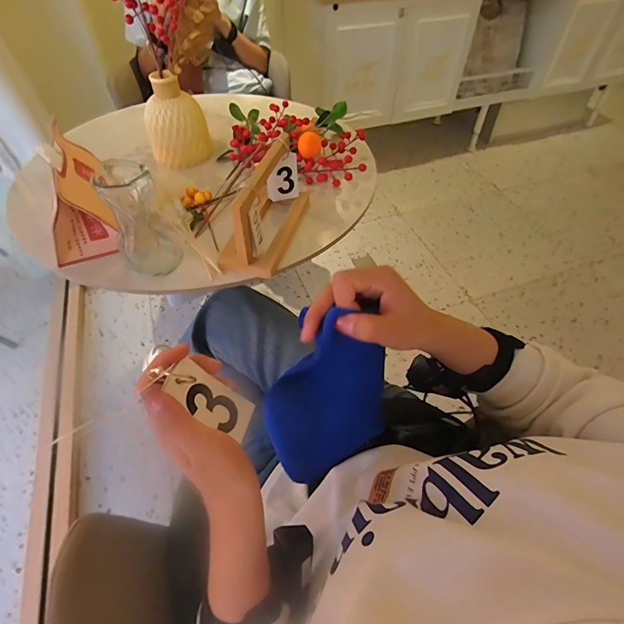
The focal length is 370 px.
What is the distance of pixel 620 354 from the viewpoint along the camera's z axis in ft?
4.012

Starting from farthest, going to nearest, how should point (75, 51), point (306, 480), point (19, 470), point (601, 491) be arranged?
point (75, 51) > point (19, 470) > point (306, 480) > point (601, 491)

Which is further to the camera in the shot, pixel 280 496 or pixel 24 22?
pixel 24 22

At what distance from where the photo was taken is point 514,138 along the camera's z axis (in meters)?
2.250

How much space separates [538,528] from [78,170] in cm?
70.4

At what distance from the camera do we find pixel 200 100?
0.925 m

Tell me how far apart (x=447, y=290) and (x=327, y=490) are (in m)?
1.220

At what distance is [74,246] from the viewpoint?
55.9 cm

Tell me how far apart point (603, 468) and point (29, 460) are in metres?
1.345

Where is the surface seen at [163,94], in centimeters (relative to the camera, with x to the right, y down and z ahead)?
(-26.7, -39.1, 66.7)

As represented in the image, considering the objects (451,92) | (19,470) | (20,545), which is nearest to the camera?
(20,545)

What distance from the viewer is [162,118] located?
67.6 cm

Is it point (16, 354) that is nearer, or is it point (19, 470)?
point (19, 470)

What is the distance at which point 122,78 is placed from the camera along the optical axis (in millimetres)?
1267

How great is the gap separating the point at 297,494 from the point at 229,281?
0.298m

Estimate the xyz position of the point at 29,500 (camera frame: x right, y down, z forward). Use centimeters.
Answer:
(-76.7, 51.3, 100.8)

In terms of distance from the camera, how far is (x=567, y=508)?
0.214 meters

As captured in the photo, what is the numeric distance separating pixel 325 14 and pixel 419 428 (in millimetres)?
1656

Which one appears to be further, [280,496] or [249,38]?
[249,38]

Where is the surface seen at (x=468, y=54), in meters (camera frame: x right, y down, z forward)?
(0.753, -1.237, 1.779)

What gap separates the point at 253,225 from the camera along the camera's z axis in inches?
20.24

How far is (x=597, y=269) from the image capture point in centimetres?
160.9
